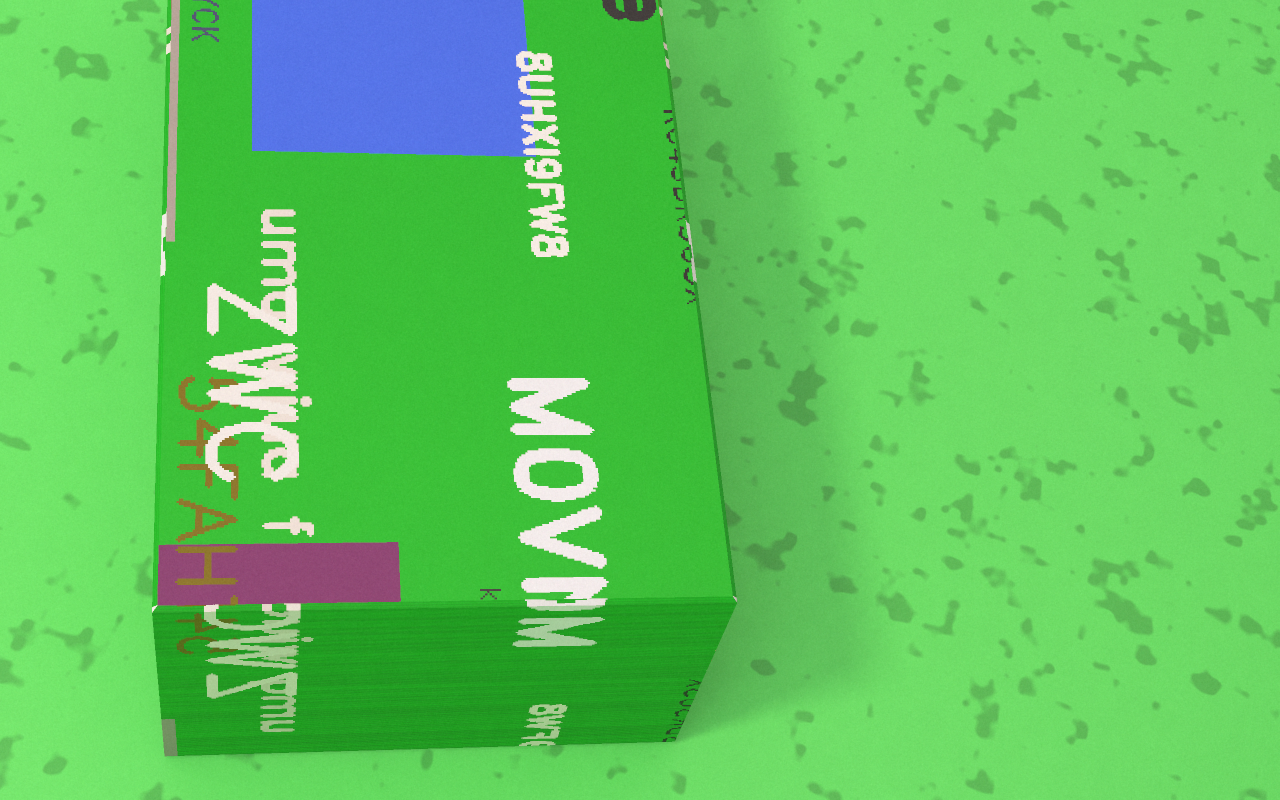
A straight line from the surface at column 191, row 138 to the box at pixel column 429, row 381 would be 0.063 m long.
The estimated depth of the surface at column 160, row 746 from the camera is 0.380 m.
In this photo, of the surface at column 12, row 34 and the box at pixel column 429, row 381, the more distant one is the surface at column 12, row 34.
